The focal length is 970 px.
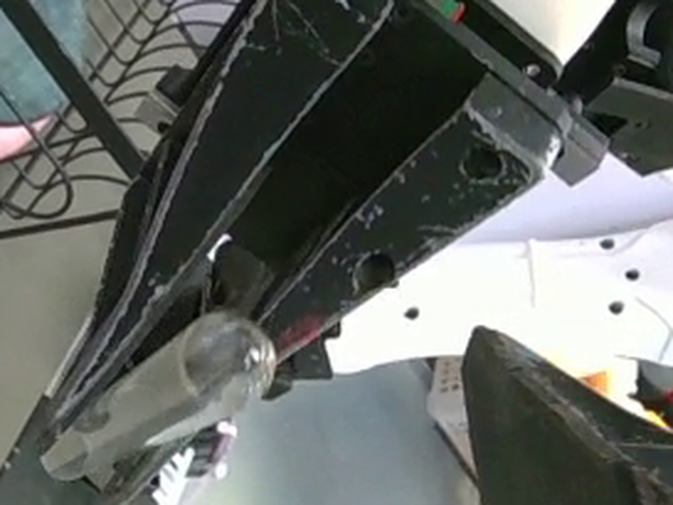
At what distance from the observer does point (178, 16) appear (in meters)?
0.707

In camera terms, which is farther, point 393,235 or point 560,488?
point 393,235

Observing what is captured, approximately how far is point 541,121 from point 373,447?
2.320 ft

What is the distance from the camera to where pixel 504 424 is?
0.127 meters

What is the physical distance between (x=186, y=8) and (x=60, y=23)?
20.1 centimetres

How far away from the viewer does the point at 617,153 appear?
0.993 ft

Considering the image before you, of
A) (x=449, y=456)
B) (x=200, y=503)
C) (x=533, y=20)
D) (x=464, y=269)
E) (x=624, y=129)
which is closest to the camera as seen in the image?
(x=533, y=20)

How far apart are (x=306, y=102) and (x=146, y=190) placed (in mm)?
65

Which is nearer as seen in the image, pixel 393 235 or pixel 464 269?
pixel 393 235

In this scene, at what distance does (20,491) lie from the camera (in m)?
0.505

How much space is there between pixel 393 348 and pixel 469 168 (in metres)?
0.335

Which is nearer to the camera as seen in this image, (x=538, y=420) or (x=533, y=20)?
(x=538, y=420)

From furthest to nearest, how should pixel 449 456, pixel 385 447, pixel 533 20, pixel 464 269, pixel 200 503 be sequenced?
pixel 449 456, pixel 385 447, pixel 200 503, pixel 464 269, pixel 533 20

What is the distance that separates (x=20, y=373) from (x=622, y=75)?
375mm

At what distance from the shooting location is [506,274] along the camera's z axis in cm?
50.8

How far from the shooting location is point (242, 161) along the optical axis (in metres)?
0.197

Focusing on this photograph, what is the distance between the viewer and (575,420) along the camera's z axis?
4.22 inches

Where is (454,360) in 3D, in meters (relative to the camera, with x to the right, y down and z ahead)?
(0.116, 0.108, 0.991)

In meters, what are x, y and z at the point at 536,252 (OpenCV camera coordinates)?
(0.101, 0.000, 0.513)

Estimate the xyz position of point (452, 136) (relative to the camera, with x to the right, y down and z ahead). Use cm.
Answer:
(2.2, -2.2, 18.7)

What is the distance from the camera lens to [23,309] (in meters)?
0.535

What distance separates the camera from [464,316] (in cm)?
50.7

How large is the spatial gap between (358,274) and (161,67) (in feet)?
1.619
